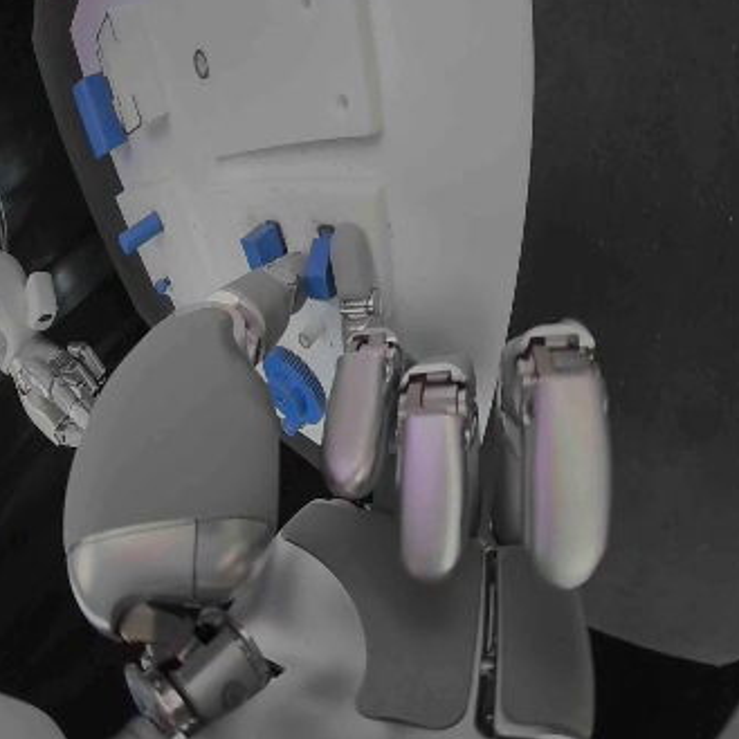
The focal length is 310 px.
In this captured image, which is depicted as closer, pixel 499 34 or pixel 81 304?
pixel 499 34

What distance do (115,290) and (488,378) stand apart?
3.957 feet

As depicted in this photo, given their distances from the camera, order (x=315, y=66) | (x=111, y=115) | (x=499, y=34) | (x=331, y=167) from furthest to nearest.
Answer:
(x=111, y=115)
(x=331, y=167)
(x=315, y=66)
(x=499, y=34)

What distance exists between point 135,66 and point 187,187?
0.08m

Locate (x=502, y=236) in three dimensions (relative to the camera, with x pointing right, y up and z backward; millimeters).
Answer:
(46, 35, -97)

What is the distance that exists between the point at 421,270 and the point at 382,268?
1.6cm

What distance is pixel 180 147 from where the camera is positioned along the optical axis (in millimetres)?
152

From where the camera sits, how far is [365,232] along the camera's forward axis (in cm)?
11.6

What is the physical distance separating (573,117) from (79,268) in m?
1.21

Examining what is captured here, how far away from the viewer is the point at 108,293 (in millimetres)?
822

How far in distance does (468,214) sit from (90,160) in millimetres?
456

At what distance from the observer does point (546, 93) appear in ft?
0.21

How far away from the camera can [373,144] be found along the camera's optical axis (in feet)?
0.33

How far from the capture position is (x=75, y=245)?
0.66 meters

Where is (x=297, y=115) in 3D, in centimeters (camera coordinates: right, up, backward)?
(-2.5, 7.7, -9.8)

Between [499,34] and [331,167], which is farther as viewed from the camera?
[331,167]

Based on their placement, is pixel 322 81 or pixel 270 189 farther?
pixel 270 189

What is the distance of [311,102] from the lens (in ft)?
0.30

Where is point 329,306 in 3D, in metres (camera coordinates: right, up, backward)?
(-0.022, 0.027, -0.165)

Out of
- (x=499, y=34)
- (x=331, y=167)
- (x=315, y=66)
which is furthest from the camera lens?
(x=331, y=167)

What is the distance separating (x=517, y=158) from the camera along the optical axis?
0.08 metres

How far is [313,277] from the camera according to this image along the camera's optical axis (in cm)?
11.9
